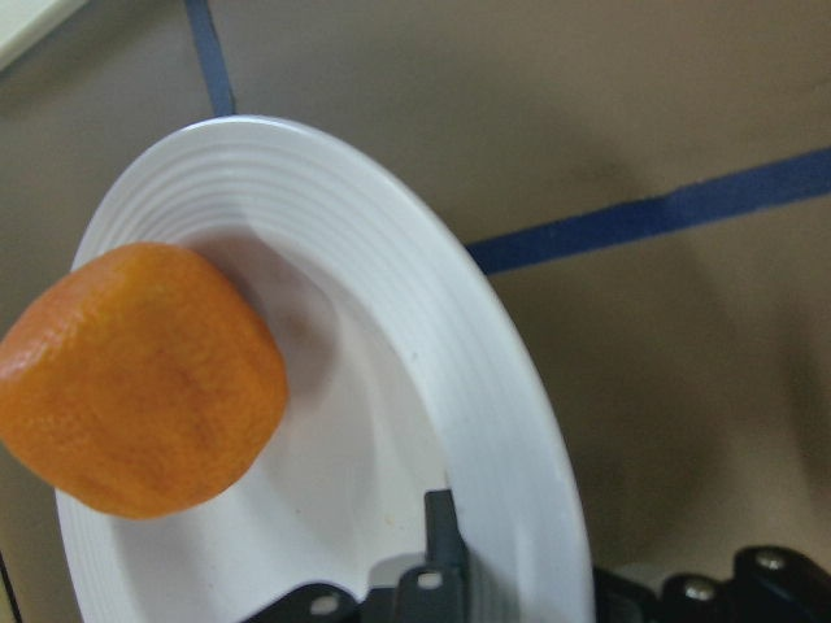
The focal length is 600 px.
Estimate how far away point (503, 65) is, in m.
0.159
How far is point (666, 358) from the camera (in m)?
0.154
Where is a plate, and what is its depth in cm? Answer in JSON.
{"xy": [330, 243], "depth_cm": 16.7}
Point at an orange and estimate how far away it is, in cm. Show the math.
Pixel: (146, 392)
Edge pixels: (52, 287), (224, 489)
Span in pixels = √((224 − 52)² + (489 − 287)²) = 265 px
Actual span ≈ 8.6 cm
Depth = focal length × actual span ÷ span in pixels = 600 × 8.6 ÷ 265 = 19.5 cm
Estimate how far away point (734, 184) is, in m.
0.140
